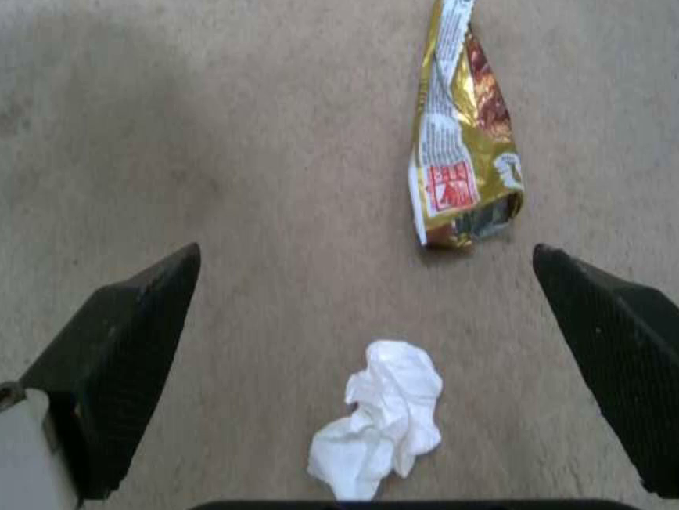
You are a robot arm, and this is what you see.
Which is the far one, the crumpled white tissue at pixel column 381, row 422 or pixel column 274, row 137?
The more distant is pixel column 274, row 137.

How far back is the gold wrapper at pixel column 463, row 124 relative to pixel column 644, row 436, as seen by the camera?
19.8 cm, approximately.

Work out how far pixel column 163, row 200 is from the camera's viewpoint.
27.1 cm or so.

Determine whether pixel column 255, row 435 or pixel column 479, row 98 is closer to the camera.
Pixel column 255, row 435, by the look of it.

I'd like the distance from the camera to pixel column 416, row 139.
28.1 cm from the camera.

